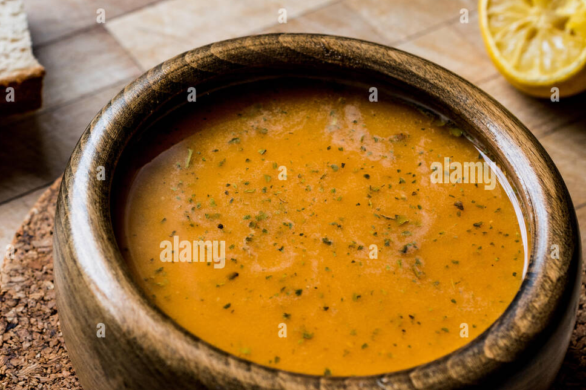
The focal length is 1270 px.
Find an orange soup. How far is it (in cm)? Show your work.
Pixel: (318, 230)
Opposite edges: (117, 198), (523, 261)
Apparent size = √((523 - 117)² + (261 - 198)²) = 411 px
Actual size ≈ 12.5 cm
Distance from the camera = focal length × actual size / apparent size = 1270 × 12.5 / 411 = 38.6 cm
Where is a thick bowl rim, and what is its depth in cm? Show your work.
Pixel: (326, 387)
Opposite edges: (59, 206), (578, 253)
Apparent size = √((578 - 59)² + (253 - 206)²) = 521 px
Actual size ≈ 14.9 cm
Distance from the camera = focal length × actual size / apparent size = 1270 × 14.9 / 521 = 36.3 cm
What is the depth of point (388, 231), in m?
0.385
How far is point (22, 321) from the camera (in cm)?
42.1
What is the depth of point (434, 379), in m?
0.335
